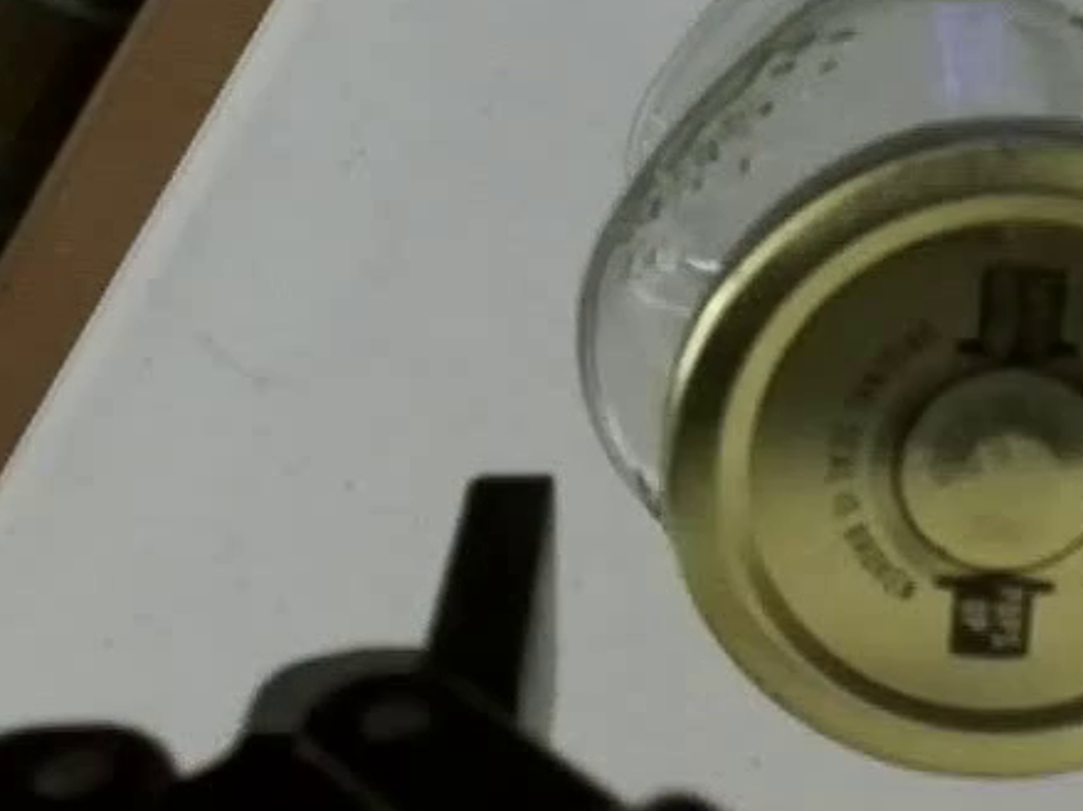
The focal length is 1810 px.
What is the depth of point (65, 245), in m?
0.382
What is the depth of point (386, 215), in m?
0.347
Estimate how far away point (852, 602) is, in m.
0.164
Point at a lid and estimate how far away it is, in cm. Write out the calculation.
Position in the image: (1015, 432)
Edges: (1011, 129), (1011, 772)
Size in pixels = 772 − 129 = 643 px
Actual size ≈ 6.0 cm
Depth = focal length × actual size ÷ size in pixels = 1810 × 6.0 ÷ 643 = 16.9 cm
